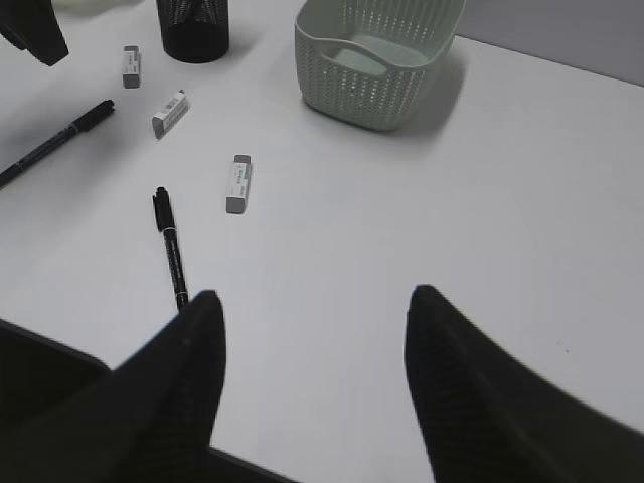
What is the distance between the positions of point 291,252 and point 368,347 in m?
0.101

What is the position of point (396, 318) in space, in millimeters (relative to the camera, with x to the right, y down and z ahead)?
(56, 73, 377)

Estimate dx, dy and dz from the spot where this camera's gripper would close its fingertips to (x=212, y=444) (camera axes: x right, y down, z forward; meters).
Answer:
(-0.068, 0.112, 0.187)

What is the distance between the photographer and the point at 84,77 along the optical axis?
52.3cm

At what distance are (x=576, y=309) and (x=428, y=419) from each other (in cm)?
34.6

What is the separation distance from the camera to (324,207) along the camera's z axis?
442 mm

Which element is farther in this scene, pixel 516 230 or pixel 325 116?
pixel 325 116

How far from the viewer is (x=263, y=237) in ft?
1.355

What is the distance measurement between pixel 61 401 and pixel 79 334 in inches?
1.87

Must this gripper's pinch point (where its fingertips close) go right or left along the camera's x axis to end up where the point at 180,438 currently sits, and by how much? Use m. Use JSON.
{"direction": "left", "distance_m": 0.023}

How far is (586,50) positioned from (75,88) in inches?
23.34

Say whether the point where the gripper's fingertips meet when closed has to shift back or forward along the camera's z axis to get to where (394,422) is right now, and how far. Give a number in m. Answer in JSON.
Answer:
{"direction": "forward", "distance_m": 0.207}

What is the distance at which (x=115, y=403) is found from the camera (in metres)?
0.074

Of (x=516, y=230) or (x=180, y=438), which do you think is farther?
(x=516, y=230)

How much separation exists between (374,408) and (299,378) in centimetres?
5.4

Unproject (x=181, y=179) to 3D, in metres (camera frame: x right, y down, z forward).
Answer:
(-0.128, -0.039, 0.446)

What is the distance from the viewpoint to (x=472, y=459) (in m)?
0.079

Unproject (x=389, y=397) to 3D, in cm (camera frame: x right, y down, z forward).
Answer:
(4.5, 11.9, 33.7)

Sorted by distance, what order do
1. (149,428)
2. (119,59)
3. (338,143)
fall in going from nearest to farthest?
(149,428), (338,143), (119,59)

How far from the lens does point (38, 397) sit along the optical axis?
0.313 metres

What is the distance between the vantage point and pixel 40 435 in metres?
0.066

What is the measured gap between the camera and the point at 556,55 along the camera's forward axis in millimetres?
633

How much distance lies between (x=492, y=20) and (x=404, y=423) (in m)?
0.516

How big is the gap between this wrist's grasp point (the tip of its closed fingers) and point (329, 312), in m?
0.257

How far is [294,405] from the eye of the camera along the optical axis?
32.8 centimetres

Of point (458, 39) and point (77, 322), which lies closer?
point (77, 322)

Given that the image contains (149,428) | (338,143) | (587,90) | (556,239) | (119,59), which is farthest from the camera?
(587,90)
